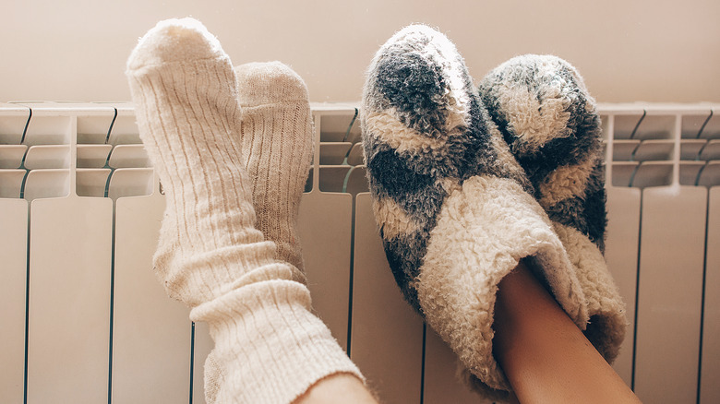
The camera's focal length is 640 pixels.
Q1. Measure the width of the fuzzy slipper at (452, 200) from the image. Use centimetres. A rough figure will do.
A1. About 13 centimetres

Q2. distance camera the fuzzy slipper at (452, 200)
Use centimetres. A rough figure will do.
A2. About 52 centimetres

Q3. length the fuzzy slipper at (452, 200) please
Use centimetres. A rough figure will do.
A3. About 31 centimetres

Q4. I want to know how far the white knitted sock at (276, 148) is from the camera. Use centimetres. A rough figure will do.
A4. About 57 centimetres

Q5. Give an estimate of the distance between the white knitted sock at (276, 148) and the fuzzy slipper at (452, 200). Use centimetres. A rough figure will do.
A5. About 16 centimetres

